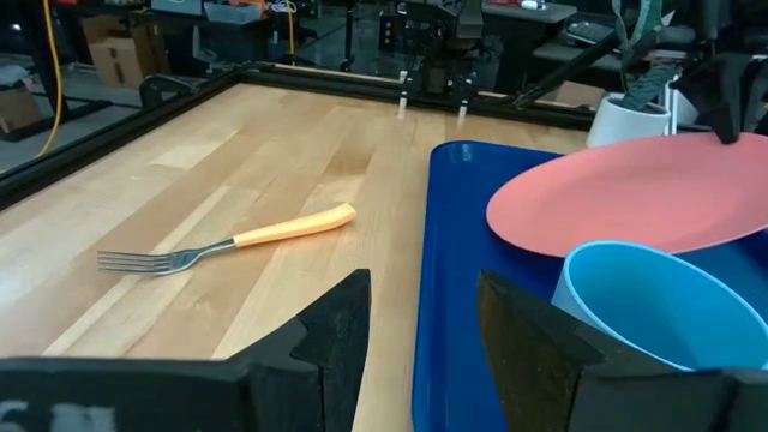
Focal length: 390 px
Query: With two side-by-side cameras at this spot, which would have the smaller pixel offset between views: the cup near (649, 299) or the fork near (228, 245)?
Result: The fork.
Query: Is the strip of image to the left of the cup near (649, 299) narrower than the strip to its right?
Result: No.
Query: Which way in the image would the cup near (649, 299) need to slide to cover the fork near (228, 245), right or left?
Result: Left.
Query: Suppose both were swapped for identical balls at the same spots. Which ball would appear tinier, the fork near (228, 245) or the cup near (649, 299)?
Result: The fork.
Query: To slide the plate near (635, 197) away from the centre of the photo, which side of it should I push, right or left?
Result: Left.
